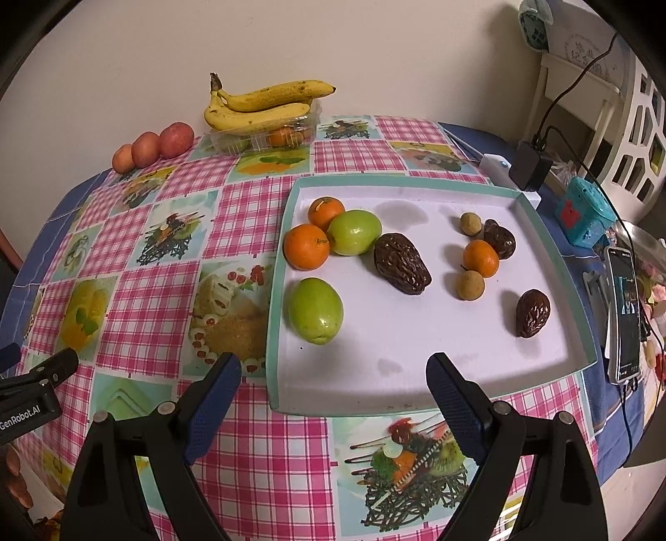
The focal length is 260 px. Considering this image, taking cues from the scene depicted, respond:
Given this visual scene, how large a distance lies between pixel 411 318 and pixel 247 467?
16.7cm

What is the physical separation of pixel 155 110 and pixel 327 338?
0.608 m

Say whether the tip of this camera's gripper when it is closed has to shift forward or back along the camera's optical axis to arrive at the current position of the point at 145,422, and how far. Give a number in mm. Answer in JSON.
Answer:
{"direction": "back", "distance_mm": 72}

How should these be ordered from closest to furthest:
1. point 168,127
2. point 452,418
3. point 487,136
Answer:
1. point 452,418
2. point 168,127
3. point 487,136

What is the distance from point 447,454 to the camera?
0.453 ft

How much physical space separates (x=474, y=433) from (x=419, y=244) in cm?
19.6

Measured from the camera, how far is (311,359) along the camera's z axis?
180 mm

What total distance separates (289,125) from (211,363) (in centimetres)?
32.6

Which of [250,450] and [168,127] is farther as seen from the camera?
[168,127]

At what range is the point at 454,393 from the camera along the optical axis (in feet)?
0.260

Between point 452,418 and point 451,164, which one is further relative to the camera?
point 451,164

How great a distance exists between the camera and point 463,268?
0.713 feet

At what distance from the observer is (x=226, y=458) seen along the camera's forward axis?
14.0cm

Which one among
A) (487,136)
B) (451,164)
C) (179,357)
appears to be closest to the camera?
(179,357)

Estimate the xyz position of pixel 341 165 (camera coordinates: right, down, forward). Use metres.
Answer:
(0.013, -0.156, 0.307)

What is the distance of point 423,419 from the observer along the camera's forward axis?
0.155 m

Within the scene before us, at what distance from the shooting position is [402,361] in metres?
0.176

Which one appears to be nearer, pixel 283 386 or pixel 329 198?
pixel 283 386

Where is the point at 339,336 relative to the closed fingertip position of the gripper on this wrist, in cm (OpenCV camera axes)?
(0.5, 0.2, 5.9)

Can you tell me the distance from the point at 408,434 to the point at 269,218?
0.798 feet

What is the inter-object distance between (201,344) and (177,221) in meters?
0.181

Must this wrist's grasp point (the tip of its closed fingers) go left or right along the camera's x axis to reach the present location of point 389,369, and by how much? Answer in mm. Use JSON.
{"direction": "right", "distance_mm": 41}

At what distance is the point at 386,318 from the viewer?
19.4 cm

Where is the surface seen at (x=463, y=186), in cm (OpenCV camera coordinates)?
(15.4, -11.6, 25.3)

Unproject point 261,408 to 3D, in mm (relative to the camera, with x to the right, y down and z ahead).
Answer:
(-50, 88, 163)

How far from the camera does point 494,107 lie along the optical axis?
38.5cm

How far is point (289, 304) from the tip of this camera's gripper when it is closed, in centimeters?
6.0
